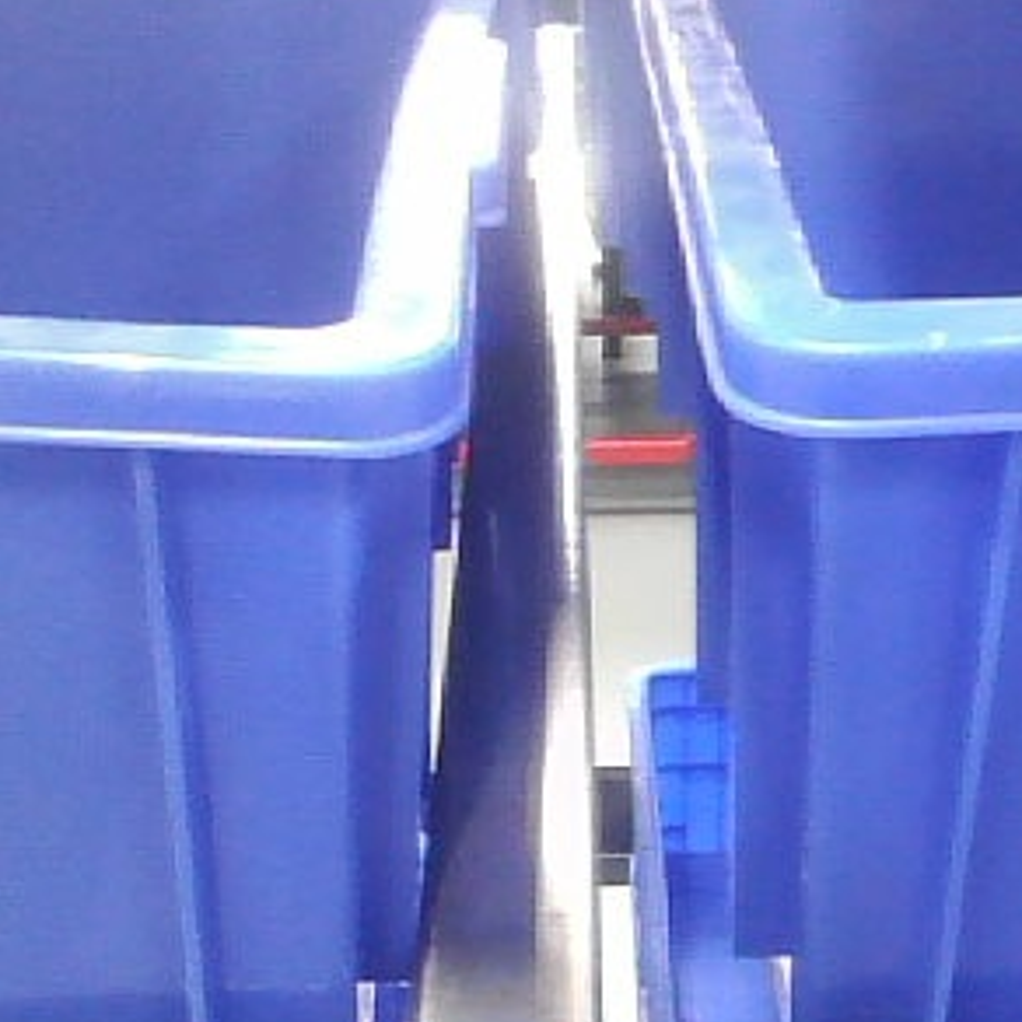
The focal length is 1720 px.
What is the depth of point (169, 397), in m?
0.25
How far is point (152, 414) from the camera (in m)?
0.26
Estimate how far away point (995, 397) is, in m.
0.25
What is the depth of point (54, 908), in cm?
32.4
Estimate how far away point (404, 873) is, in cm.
35.4
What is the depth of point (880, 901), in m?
0.33
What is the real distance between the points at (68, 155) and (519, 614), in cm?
23.3
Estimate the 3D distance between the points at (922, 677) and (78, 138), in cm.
39.6
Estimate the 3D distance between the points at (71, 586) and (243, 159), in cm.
32.9
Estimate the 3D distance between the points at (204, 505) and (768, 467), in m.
0.10
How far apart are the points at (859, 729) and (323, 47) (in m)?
0.36
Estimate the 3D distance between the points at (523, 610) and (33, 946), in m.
0.20
